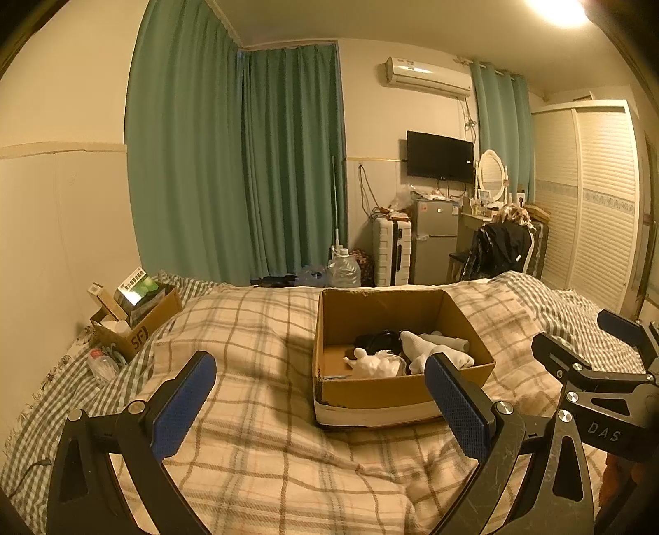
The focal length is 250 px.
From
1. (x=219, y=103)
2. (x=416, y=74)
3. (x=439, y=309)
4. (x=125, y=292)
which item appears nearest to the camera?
(x=439, y=309)

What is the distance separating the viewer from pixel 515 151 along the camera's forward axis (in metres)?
1.88

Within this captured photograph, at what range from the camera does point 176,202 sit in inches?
41.15

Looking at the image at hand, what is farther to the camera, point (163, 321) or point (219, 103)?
point (219, 103)

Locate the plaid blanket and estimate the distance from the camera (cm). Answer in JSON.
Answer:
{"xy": [255, 465], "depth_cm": 19.6}

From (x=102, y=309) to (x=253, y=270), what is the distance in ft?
6.65

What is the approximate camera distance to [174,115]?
0.88 meters

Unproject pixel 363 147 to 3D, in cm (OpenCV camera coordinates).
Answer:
(40.7, -124.1, 208.7)

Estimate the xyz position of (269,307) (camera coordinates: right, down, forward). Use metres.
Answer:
(-0.097, 0.049, 0.477)

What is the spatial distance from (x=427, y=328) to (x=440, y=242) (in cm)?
179.7

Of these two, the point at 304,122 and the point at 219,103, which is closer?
the point at 219,103

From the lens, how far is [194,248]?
4.128 feet

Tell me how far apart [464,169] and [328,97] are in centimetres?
149.1

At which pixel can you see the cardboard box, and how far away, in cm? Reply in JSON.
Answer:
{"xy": [396, 395], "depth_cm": 24.5}

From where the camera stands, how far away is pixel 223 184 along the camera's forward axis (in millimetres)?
1589

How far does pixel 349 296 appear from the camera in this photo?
40.3 centimetres

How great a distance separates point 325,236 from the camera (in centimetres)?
241.3

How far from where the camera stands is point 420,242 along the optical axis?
1.97 m

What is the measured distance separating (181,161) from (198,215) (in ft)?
1.11
